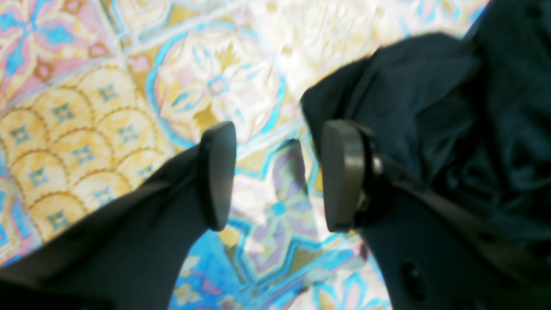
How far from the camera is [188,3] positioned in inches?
6.89

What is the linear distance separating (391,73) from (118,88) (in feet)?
0.577

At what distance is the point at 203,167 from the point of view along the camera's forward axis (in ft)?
0.289

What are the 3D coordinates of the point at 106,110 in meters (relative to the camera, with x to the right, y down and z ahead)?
(-0.107, -0.028, 0.167)

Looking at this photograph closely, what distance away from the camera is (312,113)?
0.173 metres

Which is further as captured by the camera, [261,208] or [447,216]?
[261,208]

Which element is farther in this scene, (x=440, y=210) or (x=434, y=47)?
(x=434, y=47)

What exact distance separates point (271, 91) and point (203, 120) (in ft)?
0.160

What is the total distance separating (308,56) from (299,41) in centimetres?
1.2

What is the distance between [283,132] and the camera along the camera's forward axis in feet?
0.563

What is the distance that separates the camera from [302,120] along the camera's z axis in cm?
17.3

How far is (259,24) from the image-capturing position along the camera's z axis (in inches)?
6.95

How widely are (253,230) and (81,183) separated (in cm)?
11.0

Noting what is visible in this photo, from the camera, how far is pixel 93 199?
6.41 inches

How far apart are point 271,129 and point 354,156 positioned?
9.3 cm

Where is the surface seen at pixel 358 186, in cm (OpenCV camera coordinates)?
(2.8, 1.1, 8.6)

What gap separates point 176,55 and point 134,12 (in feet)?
0.134

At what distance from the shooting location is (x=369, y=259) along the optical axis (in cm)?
16.8

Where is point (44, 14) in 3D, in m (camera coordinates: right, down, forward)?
(-0.149, -0.091, 0.169)

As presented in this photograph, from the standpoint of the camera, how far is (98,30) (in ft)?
0.560

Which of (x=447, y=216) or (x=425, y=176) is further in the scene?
(x=425, y=176)
